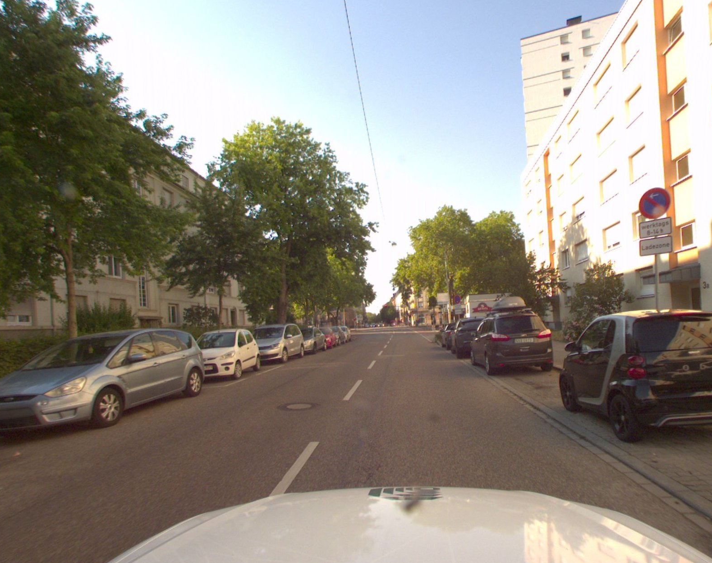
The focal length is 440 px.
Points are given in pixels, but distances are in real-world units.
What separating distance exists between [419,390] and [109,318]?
58.2 ft

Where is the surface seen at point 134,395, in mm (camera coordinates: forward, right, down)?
(8209, -3971, 2066)

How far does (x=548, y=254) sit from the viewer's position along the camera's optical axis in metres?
36.0

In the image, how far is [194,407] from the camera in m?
8.62

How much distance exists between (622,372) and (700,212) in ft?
47.8

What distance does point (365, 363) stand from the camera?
16.4 meters

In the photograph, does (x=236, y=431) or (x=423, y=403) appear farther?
(x=423, y=403)

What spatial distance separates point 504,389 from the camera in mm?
9228

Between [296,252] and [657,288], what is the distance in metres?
26.1

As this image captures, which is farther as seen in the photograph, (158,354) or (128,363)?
(158,354)

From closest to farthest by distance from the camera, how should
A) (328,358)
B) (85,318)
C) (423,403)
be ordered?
(423,403) < (328,358) < (85,318)

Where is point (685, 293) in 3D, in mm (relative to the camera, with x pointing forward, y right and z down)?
(16995, 13790, 471)

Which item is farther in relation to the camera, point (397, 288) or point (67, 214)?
point (397, 288)

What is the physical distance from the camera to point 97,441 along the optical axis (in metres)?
6.31

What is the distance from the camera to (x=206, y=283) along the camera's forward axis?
23.1 metres

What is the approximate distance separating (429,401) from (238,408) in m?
3.54

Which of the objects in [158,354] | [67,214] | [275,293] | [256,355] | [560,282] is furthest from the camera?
[275,293]

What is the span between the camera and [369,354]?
68.8 ft

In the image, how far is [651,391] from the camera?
4.63 m

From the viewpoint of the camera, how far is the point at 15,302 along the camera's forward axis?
16.1m

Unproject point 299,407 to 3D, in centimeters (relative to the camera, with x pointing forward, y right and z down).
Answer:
(796, -100, 228)

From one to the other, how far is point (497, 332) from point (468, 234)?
52113mm

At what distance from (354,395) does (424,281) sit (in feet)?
179
